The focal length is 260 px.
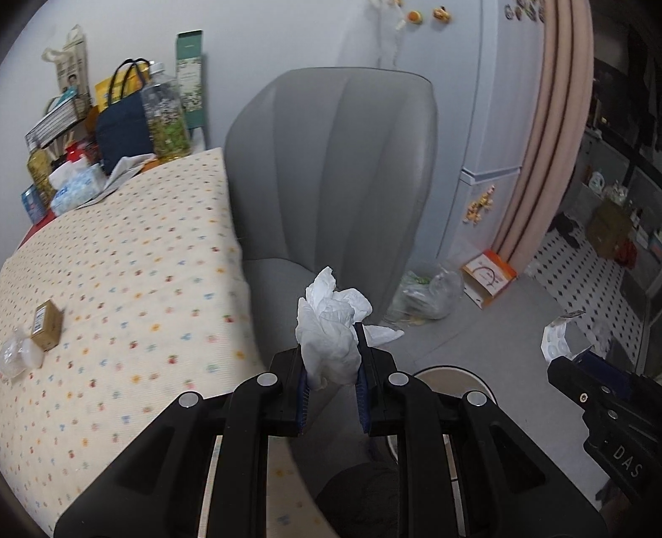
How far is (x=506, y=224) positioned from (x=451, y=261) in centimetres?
41.0

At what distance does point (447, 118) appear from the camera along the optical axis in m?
0.692

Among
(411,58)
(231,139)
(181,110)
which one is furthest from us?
(411,58)

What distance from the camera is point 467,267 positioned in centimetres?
107.7

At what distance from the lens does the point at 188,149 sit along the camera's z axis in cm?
45.8

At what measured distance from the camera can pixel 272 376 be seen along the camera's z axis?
7.9 cm

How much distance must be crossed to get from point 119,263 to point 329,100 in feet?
1.486

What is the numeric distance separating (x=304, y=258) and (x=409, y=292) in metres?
0.460

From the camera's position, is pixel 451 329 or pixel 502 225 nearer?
pixel 451 329

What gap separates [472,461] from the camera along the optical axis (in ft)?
0.147

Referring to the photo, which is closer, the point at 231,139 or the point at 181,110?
the point at 181,110

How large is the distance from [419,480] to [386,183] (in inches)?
14.46

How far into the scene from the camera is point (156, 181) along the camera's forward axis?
367mm

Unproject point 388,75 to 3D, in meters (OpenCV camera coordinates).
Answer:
(0.099, -0.331, 0.345)

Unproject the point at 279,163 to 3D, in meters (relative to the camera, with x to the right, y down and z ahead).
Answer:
(-0.111, -0.228, 0.520)

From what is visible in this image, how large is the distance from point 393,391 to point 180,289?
197 millimetres

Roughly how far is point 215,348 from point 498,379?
105.0 centimetres

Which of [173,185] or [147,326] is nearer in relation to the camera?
[147,326]

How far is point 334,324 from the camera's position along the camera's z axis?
0.106m

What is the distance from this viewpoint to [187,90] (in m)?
0.580

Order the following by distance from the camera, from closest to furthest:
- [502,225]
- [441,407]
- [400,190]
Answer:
[441,407] → [400,190] → [502,225]

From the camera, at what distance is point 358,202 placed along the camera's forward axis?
439mm

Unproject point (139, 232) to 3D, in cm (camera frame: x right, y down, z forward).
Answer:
(-24.3, -4.6, 26.1)
